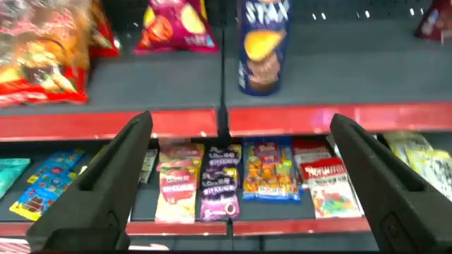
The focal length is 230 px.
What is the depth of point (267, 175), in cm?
67.8
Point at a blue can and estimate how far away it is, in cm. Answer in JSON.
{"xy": [263, 14], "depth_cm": 25.2}
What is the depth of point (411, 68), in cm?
37.1
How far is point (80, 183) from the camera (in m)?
0.08
